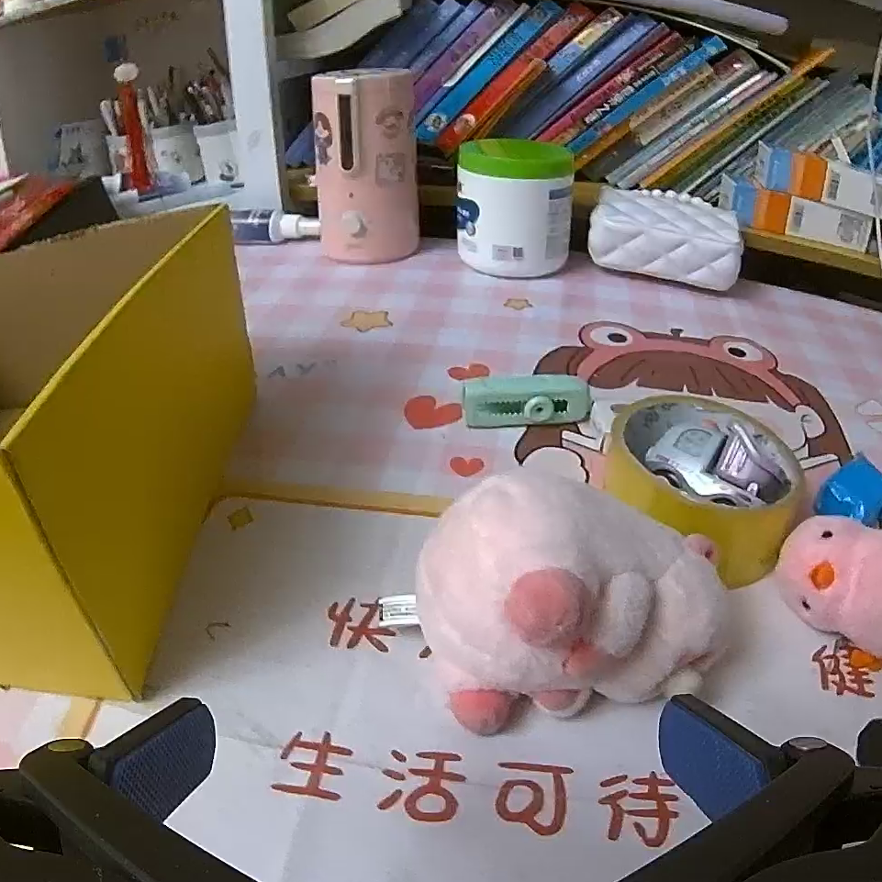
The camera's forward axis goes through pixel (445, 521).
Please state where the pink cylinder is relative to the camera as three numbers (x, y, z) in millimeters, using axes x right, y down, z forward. -58, -325, 444
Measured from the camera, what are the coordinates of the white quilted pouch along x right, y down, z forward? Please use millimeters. 181, -233, 472
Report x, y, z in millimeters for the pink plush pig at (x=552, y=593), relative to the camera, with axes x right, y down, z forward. 29, 14, 175
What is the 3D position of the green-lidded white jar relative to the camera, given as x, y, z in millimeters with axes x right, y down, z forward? 56, -258, 456
